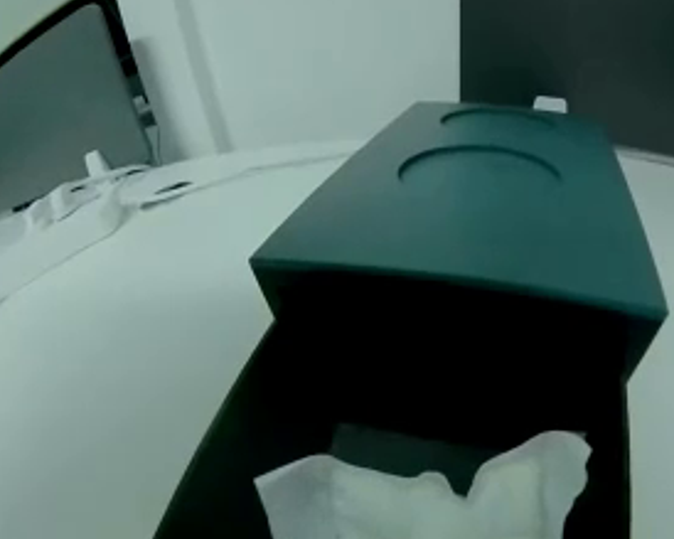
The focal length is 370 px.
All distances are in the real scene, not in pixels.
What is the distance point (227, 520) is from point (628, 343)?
0.151 metres

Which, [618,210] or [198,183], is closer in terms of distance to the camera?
[618,210]

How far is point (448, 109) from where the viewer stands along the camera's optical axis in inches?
11.34

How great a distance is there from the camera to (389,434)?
161 millimetres

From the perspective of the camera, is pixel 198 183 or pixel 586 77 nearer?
pixel 586 77

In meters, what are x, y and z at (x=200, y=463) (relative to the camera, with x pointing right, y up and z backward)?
(-0.046, -0.057, -0.109)

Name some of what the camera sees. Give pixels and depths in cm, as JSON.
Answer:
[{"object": "black open tray", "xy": [210, 488], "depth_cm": 10.9}, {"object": "dark teal rectangular box", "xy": [475, 230], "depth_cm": 14.0}]

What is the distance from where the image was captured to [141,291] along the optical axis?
0.308m

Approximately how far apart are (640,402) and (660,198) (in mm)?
257

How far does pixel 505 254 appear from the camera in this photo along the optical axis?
0.124m

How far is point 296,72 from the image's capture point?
543mm

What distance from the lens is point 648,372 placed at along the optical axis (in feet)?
0.456

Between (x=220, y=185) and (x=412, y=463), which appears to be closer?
(x=412, y=463)

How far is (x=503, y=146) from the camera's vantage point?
21.0cm

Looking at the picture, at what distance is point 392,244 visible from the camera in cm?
14.1

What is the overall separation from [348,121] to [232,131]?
0.189 metres

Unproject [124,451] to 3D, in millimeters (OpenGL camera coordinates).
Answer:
(-120, -87, -182)

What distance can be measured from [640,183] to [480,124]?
203 millimetres
